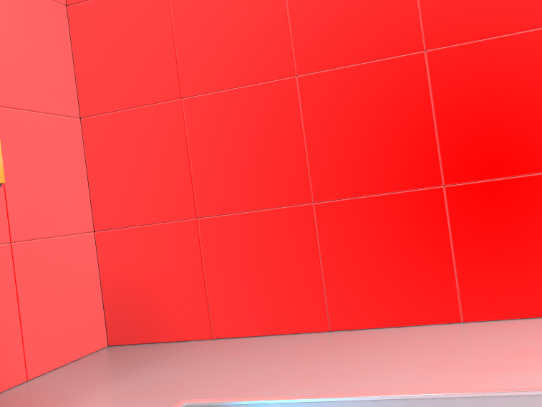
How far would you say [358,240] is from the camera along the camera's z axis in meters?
2.41

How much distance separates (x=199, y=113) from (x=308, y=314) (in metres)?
0.92

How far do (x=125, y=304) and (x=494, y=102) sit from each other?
1.71m

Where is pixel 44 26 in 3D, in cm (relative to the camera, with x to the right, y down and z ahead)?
(-94, -73, 265)

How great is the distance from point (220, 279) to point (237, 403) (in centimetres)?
92

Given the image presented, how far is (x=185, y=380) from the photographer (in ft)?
6.63

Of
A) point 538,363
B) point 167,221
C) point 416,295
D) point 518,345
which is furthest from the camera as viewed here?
point 167,221

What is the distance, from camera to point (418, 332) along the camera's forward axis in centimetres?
224

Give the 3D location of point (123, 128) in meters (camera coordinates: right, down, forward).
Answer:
(-0.63, -0.32, 2.73)

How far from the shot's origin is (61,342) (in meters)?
2.52

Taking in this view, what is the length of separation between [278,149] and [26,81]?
102cm

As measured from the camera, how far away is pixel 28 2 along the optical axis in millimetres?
2570

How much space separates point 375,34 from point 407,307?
40.4 inches

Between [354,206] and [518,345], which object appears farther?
[354,206]

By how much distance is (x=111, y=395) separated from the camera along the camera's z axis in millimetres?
1965

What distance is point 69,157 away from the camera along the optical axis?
2700 mm

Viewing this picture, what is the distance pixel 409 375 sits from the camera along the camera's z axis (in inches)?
68.5

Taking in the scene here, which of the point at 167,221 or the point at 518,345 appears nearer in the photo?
the point at 518,345

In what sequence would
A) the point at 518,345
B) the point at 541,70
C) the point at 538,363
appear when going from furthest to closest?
the point at 541,70 > the point at 518,345 > the point at 538,363

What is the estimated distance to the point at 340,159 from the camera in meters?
2.42

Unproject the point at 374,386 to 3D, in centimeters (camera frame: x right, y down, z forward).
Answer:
(27, 48, 168)

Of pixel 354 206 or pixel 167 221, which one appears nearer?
pixel 354 206

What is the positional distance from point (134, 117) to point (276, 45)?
0.69 metres
